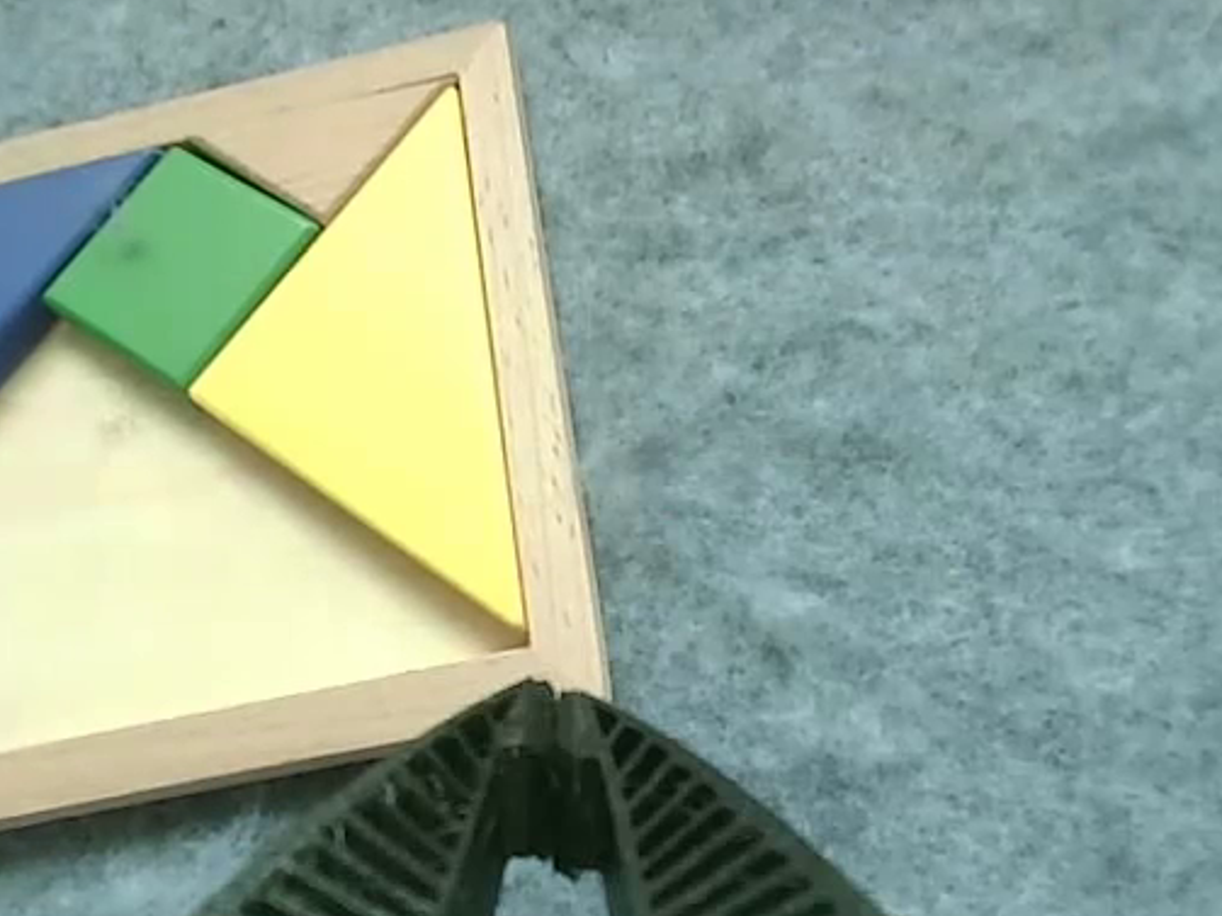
The span of the green square from edge to edge is 3.4 cm.
The yellow triangle sits 16.7 cm from the camera.
The estimated depth of the green square from the camera is 17.9 cm.
From the look of it, the square wooden tray is 15.9 cm from the camera.
